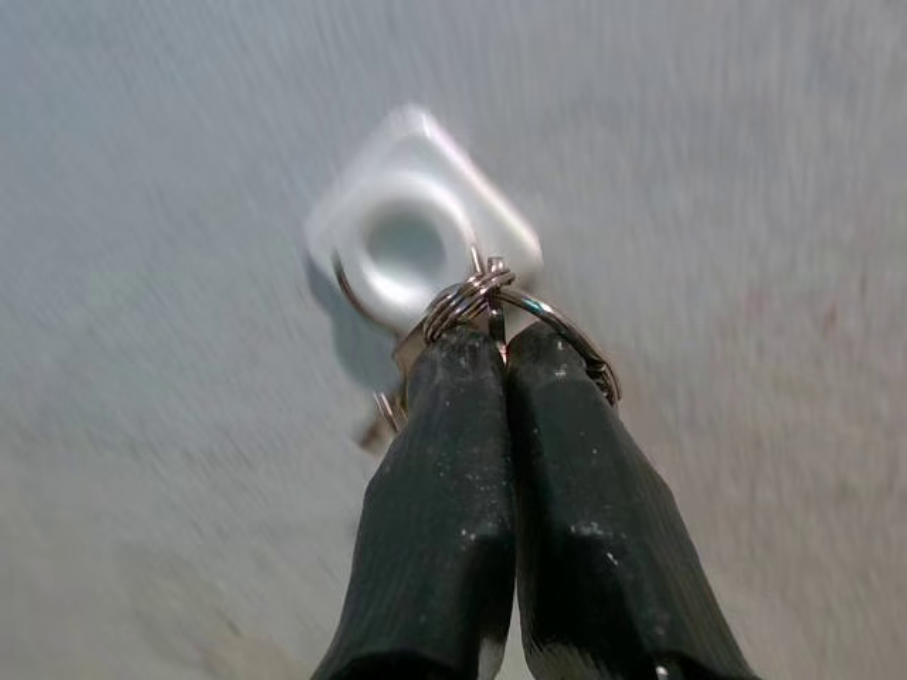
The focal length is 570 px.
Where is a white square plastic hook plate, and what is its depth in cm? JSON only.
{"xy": [401, 218], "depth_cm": 11.2}
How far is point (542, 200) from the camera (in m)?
0.107
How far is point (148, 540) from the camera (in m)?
0.191
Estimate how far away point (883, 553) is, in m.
0.105
